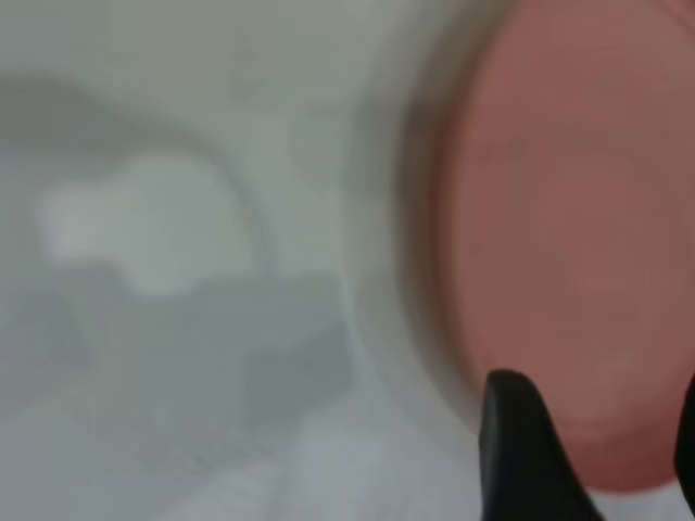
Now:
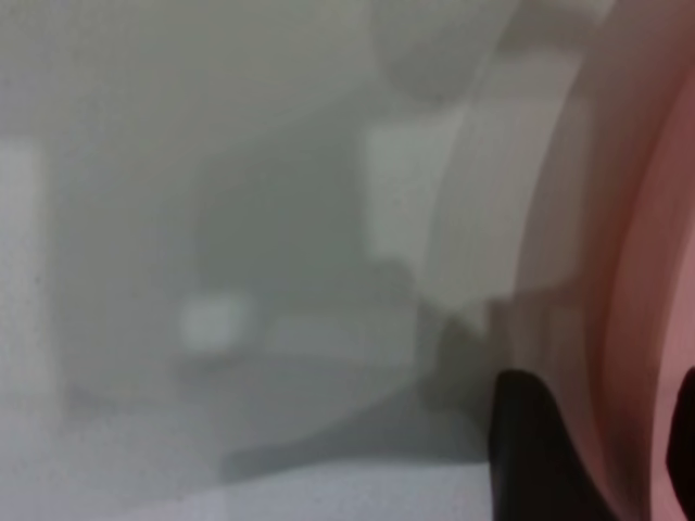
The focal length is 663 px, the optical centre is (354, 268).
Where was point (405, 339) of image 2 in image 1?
[386, 211]
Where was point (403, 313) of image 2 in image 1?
[386, 196]
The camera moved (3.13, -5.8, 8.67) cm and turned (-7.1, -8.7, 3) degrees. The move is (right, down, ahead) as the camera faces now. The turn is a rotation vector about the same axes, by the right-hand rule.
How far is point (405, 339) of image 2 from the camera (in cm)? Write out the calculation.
Same point in image 1: (386, 211)
Lens distortion: small
Without the rotation = (386, 211) rotated by (7.1, 8.7, -3) degrees = (485, 120)
Parallax in y = 120 - 339 = -219 px
Pixels from centre = 120 - 268 = -148 px
Depth = (focal length * move down - pixels from centre * move ahead) / parallax = (663 * (-5.8) - (-148) * 8.67) / (-219) = (-3845.4 - (-1283.16)) / (-219) = -2562.24 / (-219) = 11.7 cm
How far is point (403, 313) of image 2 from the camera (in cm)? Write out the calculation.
Same point in image 1: (386, 196)
Lens distortion: small
Without the rotation = (386, 196) rotated by (7.1, 8.7, -3) degrees = (484, 105)
Parallax in y = 105 - 313 = -208 px
Pixels from centre = 105 - 268 = -163 px
Depth = (focal length * move down - pixels from centre * move ahead) / parallax = (663 * (-5.8) - (-163) * 8.67) / (-208) = (-3845.4 - (-1413.21)) / (-208) = -2432.19 / (-208) = 11.7 cm
